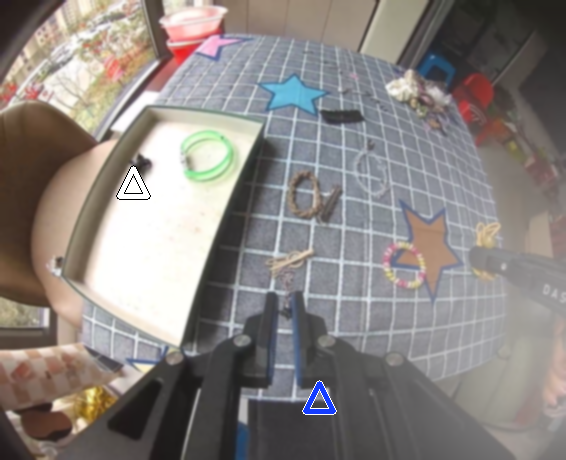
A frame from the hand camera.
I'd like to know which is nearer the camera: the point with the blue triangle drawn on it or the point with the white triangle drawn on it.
The point with the blue triangle drawn on it
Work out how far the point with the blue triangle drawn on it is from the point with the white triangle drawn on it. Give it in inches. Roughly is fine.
15 inches
